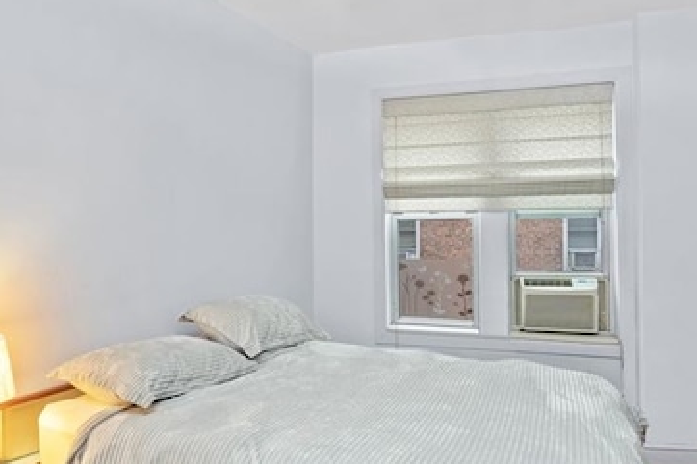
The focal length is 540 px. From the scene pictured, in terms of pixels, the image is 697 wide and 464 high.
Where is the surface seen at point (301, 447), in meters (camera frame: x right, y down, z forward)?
(-0.14, 0.62, 1.56)

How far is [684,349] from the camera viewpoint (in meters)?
3.07

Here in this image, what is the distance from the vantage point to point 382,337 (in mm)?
3798

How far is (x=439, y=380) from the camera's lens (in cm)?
223

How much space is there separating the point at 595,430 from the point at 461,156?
2.22 metres

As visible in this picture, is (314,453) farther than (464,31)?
No

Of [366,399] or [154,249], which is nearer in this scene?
[366,399]

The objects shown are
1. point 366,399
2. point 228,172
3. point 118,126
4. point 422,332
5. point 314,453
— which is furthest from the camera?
point 422,332

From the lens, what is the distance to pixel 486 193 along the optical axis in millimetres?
3542

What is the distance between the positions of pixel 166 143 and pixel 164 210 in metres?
0.33

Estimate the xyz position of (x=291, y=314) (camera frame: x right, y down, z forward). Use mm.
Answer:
(-301, 438, 2869)

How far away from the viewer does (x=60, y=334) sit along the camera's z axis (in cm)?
214

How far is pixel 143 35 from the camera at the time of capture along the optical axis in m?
2.52

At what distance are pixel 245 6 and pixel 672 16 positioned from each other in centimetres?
244

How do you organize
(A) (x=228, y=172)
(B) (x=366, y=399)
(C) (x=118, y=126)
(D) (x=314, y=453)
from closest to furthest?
(D) (x=314, y=453)
(B) (x=366, y=399)
(C) (x=118, y=126)
(A) (x=228, y=172)

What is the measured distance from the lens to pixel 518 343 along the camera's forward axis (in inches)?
136

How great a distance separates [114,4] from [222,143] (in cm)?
89

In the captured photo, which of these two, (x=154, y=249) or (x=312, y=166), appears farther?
(x=312, y=166)

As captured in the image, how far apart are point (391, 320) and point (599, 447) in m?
2.33

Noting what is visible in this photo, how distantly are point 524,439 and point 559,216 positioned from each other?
217 cm

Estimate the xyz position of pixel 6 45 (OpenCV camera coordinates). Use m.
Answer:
(-1.23, -0.67, 1.94)

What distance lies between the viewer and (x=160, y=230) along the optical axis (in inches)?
103

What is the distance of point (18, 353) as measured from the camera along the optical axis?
1.98 m
